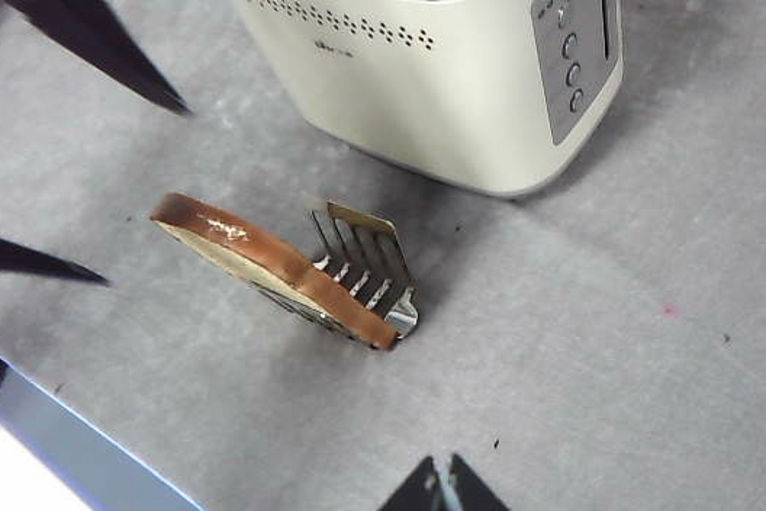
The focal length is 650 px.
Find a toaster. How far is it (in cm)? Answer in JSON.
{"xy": [480, 95], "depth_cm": 36.5}
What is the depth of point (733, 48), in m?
0.467
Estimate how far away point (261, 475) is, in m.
0.420
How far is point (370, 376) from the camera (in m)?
0.430
